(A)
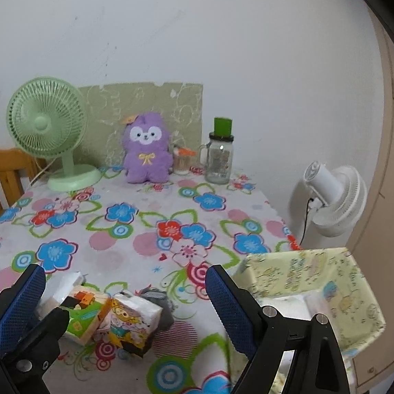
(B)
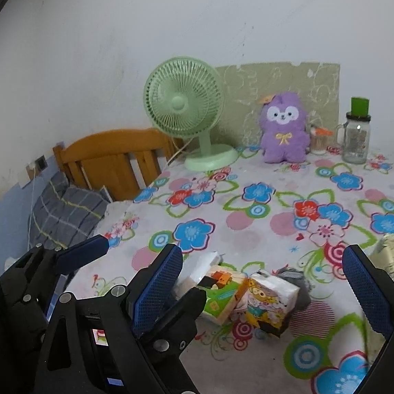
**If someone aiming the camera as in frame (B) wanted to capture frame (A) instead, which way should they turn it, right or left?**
right

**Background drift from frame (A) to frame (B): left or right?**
right

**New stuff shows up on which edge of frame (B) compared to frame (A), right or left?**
left

